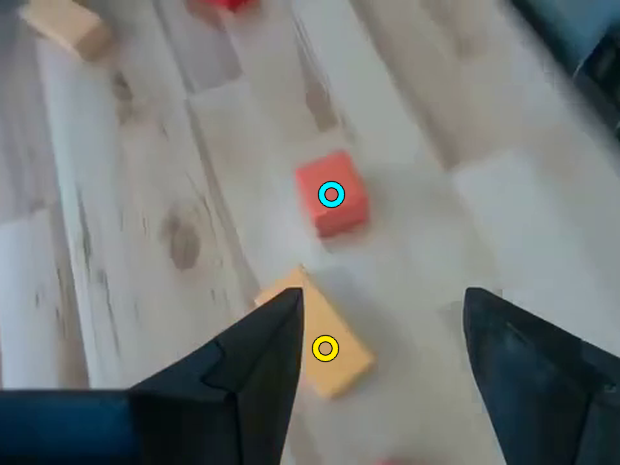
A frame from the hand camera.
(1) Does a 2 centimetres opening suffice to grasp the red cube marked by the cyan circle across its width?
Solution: no
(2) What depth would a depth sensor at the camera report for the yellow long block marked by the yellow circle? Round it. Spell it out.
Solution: twenty centimetres
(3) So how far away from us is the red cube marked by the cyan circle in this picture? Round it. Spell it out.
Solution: twenty-one centimetres
